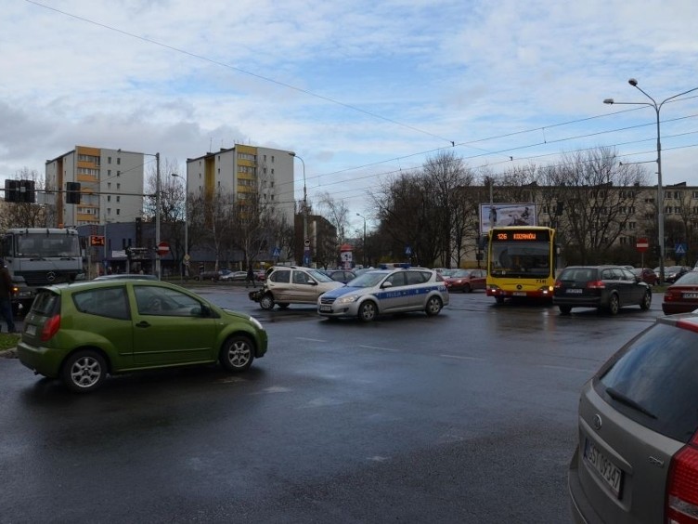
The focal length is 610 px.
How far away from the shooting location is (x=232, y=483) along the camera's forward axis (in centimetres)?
487

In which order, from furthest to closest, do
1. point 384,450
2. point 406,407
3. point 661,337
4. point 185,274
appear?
point 185,274 → point 406,407 → point 384,450 → point 661,337

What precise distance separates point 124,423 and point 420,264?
58.2m

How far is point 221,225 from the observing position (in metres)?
69.5

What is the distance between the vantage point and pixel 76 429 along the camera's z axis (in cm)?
656

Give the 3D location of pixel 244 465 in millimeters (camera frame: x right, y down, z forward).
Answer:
(-903, 1755, 5315)

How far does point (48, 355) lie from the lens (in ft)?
27.0

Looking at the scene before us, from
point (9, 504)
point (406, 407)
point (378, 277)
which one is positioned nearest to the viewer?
point (9, 504)

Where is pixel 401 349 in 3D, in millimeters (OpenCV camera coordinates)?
(1059, 1769, 12337)

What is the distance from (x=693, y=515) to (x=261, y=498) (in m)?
3.12

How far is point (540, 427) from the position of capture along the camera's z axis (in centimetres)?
643

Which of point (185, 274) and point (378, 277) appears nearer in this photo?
point (378, 277)

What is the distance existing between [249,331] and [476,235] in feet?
189

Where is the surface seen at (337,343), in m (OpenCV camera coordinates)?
(-0.25, 1.78, 13.45)

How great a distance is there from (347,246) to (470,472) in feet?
131

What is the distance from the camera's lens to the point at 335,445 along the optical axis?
587 cm

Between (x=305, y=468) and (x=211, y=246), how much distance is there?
76107 mm

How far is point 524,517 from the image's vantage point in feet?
13.7

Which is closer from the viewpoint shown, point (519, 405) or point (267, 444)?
point (267, 444)

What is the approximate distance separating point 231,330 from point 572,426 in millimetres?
5320

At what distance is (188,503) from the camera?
448 cm

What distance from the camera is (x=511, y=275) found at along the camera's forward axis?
24.3 m

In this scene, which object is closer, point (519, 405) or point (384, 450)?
point (384, 450)
